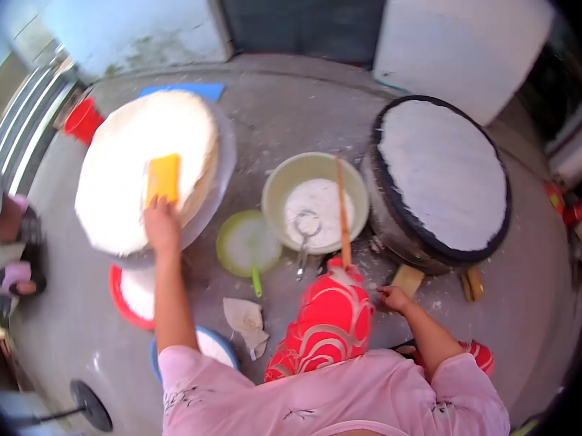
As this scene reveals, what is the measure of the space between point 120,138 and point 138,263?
0.385m

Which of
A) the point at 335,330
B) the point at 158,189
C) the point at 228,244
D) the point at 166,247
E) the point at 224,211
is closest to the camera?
the point at 335,330

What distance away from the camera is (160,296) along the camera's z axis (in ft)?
1.119

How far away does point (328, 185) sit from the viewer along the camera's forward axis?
0.845 meters

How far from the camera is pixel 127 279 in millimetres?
688

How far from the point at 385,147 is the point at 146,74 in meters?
1.697

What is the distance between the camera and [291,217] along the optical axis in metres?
0.812

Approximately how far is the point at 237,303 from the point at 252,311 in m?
0.077

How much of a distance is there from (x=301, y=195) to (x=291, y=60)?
2.607 feet

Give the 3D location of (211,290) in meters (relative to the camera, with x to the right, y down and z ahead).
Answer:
(-0.289, 0.272, 0.757)

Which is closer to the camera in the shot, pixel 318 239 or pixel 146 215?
pixel 146 215

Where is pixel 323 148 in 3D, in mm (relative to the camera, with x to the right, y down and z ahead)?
(145, -299, 930)

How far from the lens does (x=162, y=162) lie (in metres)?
0.498

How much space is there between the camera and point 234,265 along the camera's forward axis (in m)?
0.718

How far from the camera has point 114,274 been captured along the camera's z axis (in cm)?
67.4

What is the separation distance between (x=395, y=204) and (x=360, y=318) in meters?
0.322

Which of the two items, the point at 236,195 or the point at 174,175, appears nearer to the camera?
the point at 174,175

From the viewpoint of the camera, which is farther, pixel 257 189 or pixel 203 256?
pixel 257 189

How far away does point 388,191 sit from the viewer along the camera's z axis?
54.6cm

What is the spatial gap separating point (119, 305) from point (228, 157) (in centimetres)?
74.2

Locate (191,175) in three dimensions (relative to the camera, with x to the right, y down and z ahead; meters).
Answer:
(-0.228, -0.096, 0.473)

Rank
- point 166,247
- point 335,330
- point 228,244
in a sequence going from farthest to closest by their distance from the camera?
point 228,244
point 166,247
point 335,330

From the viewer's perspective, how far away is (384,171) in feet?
1.836
